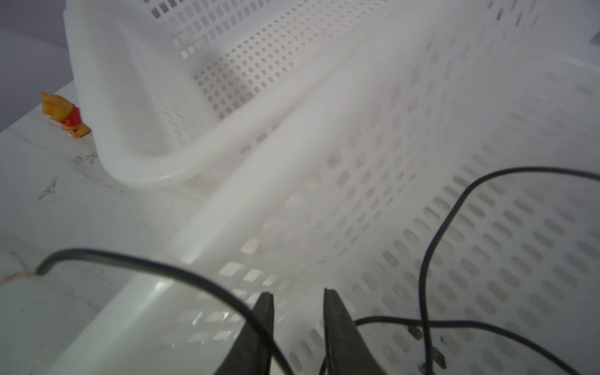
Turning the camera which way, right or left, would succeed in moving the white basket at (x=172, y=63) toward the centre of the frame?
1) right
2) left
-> 2
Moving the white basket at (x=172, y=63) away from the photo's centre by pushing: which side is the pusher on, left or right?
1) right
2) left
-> 1
